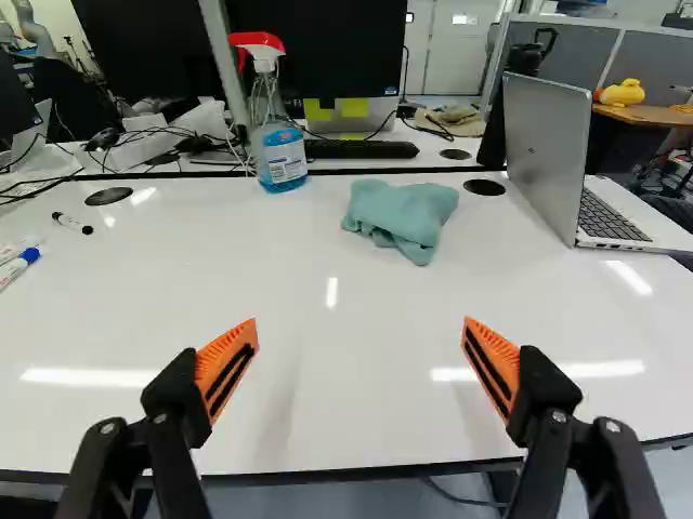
camera range to the blue spray bottle near (279, 152) (inches): 21
the crumpled green towel near (402, 216) distance from viewpoint (inches): 15
closer one (the spot at pixel (449, 125), the spot at pixel (110, 330)): spot at pixel (110, 330)
the spot at pixel (194, 315) or the spot at pixel (491, 222) farther away: spot at pixel (491, 222)
